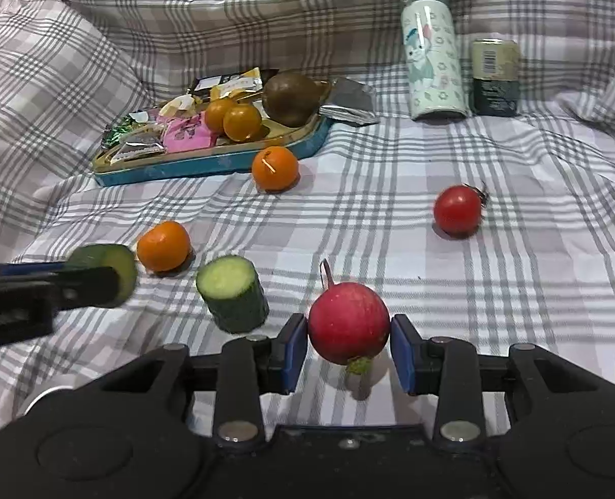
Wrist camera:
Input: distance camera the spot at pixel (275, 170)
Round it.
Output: Depth: 32 centimetres.
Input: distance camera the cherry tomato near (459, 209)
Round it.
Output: Depth: 23 centimetres.
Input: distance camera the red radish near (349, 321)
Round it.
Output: Depth: 13 centimetres.
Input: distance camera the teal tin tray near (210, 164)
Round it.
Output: Depth: 38 centimetres.
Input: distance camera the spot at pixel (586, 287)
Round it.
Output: Depth: 19 centimetres.
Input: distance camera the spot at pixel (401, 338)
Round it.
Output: Depth: 12 centimetres.
